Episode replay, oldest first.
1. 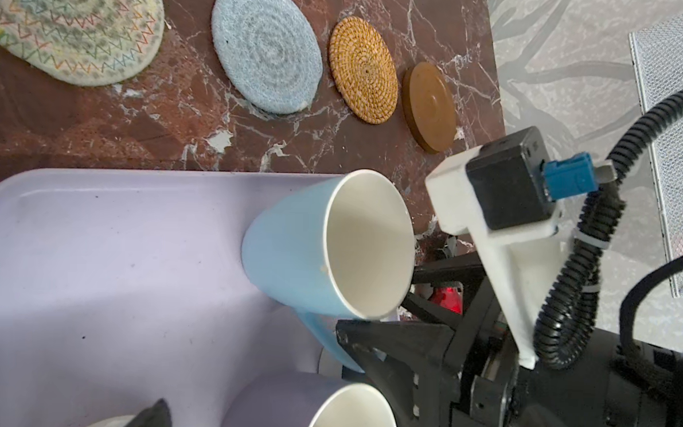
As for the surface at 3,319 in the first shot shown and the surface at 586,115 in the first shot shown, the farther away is the surface at 586,115 in the first shot shown.
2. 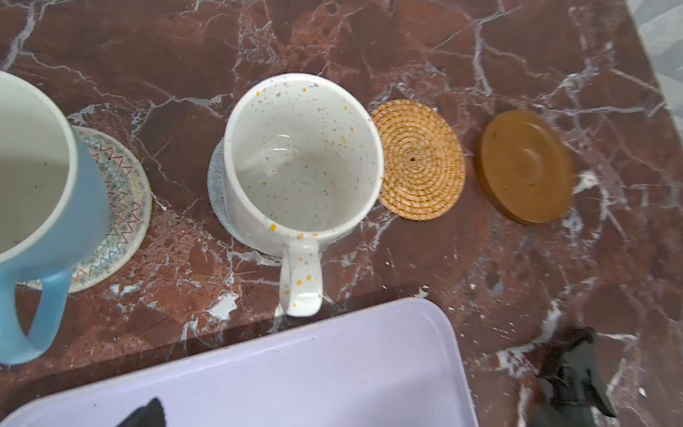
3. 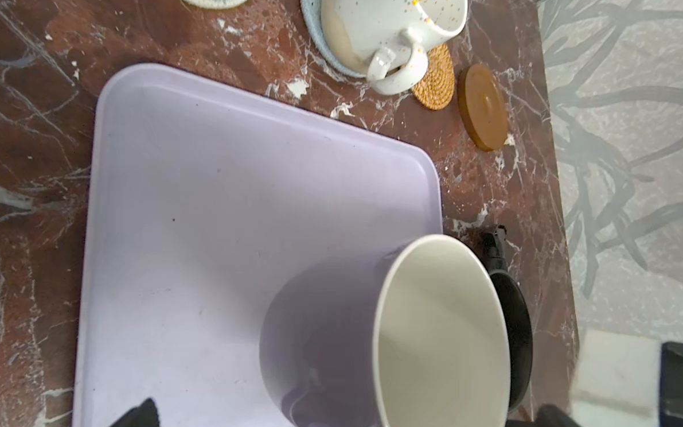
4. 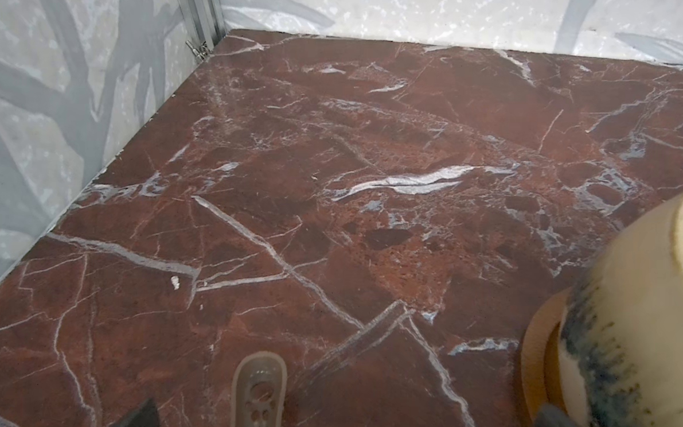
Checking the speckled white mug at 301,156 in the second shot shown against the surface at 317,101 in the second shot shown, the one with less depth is the surface at 317,101 in the second shot shown.
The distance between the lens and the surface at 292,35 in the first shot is 339 mm.
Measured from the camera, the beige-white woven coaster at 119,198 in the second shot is 267 mm away.
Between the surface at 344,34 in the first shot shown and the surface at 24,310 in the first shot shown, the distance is 334 mm.
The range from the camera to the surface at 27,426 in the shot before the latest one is 180 mm.
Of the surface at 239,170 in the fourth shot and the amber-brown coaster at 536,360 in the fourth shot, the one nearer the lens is the amber-brown coaster at 536,360 in the fourth shot.
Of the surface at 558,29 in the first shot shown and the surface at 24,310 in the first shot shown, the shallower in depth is the surface at 24,310 in the first shot shown.
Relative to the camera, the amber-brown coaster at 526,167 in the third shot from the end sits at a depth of 379 mm.
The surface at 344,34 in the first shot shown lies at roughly 392 mm from the camera.
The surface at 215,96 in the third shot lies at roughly 258 mm from the camera.
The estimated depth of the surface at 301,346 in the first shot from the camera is 314 mm.
